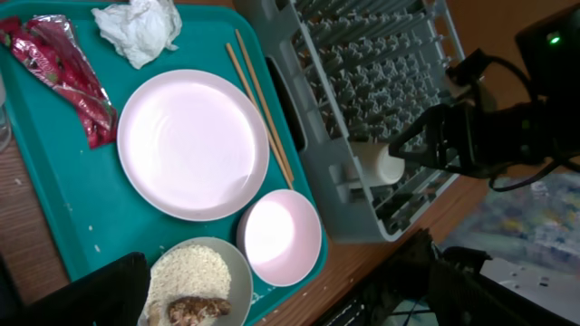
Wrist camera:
left-right and up-down from the gripper axis to the chopstick seen at [228, 45] (mm): left by 89 / up by 39
EE-frame vertical error the crinkled red wrapper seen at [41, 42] (mm): up by 54
the chopstick seen at [228, 45] axial distance ahead of gripper (mm): 383
the crinkled red wrapper sideways correction (mm): left by 239
required lateral move for the bowl seen at [278, 241]: left
